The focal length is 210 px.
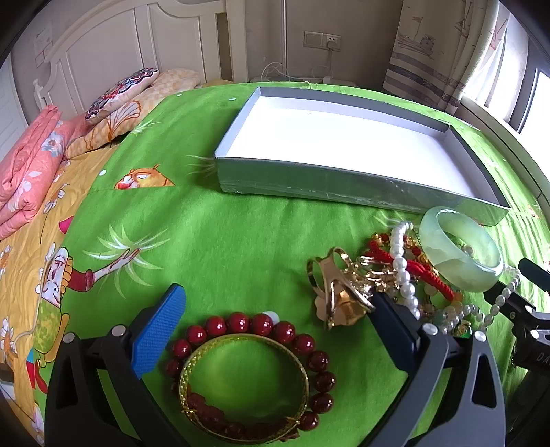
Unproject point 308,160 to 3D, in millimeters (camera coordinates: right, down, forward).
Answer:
(30, -58, 177)

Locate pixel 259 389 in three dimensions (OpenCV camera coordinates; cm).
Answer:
(-0.8, 8.2, 8.3)

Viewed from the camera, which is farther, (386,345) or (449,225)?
(449,225)

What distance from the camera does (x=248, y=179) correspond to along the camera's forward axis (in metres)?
0.14

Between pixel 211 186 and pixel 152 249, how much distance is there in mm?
68

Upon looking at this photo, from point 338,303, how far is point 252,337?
45 millimetres

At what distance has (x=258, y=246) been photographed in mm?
132

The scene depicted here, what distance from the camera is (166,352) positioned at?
91mm

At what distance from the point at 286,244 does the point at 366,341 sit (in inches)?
3.00

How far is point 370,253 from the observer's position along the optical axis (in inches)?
4.52

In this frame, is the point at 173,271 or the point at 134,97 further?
the point at 134,97

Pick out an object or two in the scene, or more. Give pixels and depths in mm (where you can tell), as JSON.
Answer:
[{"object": "bed", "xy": [223, 247], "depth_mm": 131}, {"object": "gold clip", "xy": [338, 292], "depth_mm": 96}, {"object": "gold bangle", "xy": [244, 385]}]

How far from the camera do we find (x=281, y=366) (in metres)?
0.09

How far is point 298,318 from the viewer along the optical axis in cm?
10.6

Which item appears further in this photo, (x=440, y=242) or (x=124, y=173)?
(x=124, y=173)

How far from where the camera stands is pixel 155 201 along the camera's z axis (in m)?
0.15

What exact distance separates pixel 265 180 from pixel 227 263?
0.06 metres

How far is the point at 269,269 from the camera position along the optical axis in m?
0.12
